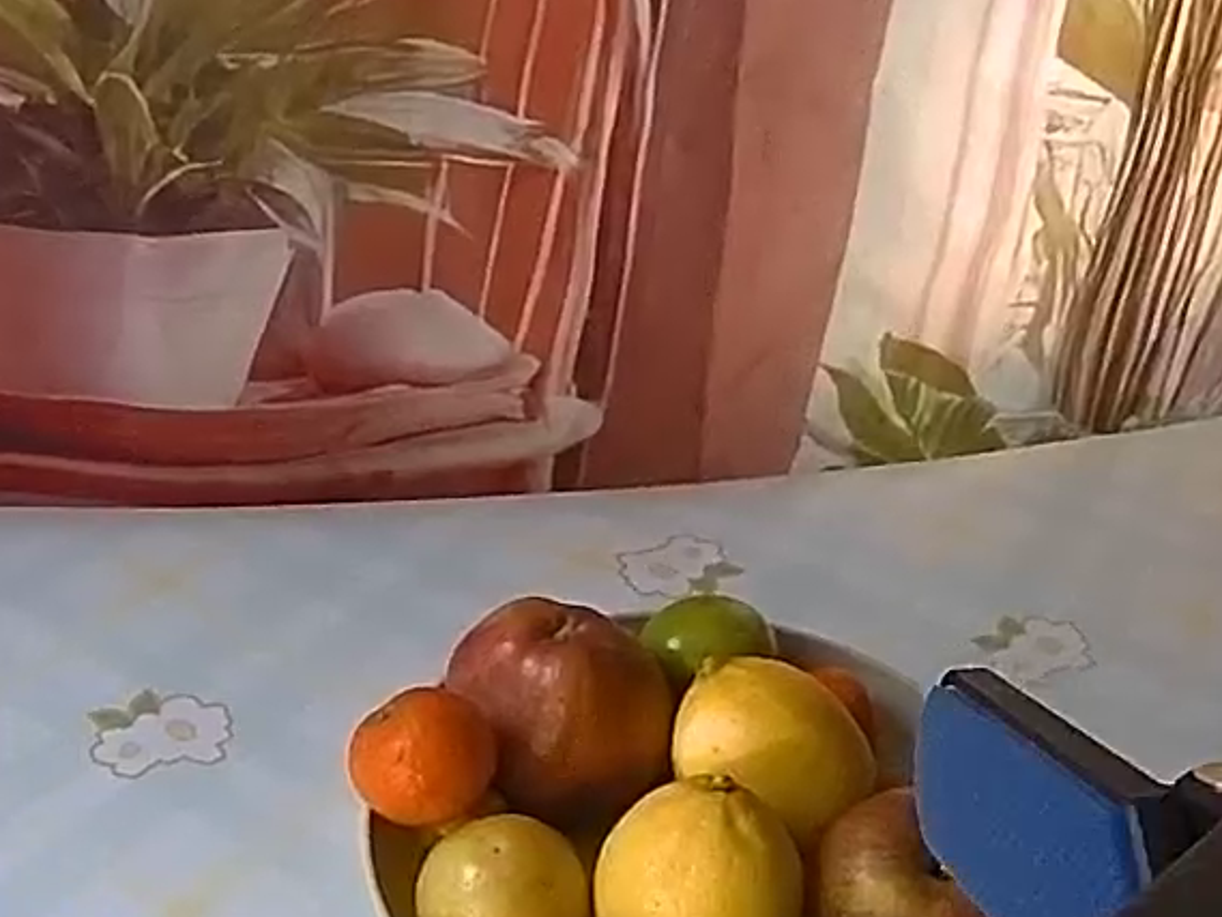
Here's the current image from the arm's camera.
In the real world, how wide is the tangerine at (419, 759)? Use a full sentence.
To fit around the tangerine at (419, 759), the fingers should spread 1.4 in.
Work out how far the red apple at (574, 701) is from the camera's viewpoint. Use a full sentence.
Along the camera's viewing axis, the red apple at (574, 701) is 15.9 in out.
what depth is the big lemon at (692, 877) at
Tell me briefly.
The depth at the big lemon at (692, 877) is 13.7 in.
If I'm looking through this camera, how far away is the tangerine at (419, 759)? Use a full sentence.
From the lens, the tangerine at (419, 759) is about 15.2 in away.
